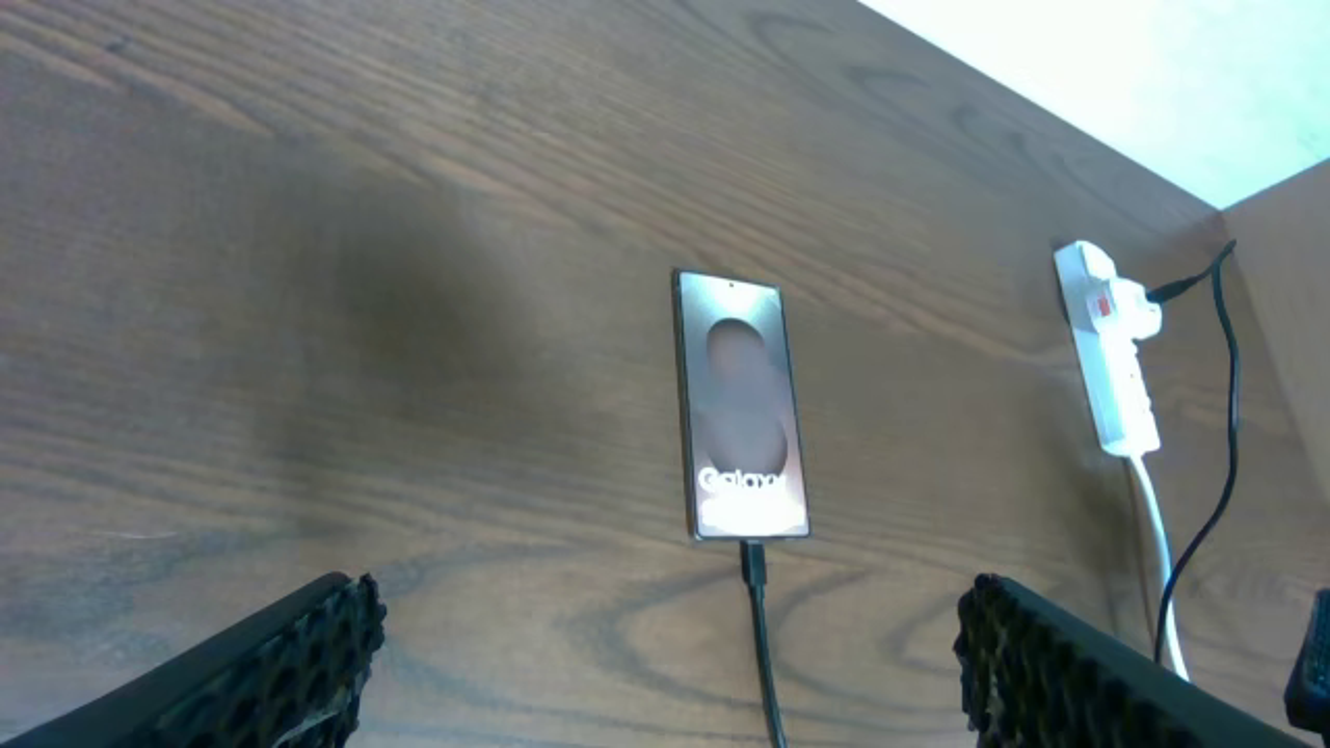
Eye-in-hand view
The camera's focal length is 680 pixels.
What's the as-the-crow-flies distance from the white adapter at 1114,318 to the phone at 732,345?
39.4 centimeters
How long is the phone at 732,345 in reality?
15.9 centimeters
How far from the camera would you say the phone at 732,345 is?
41.2 centimeters
camera to the white adapter at 1114,318 distance pls
58.6 centimeters
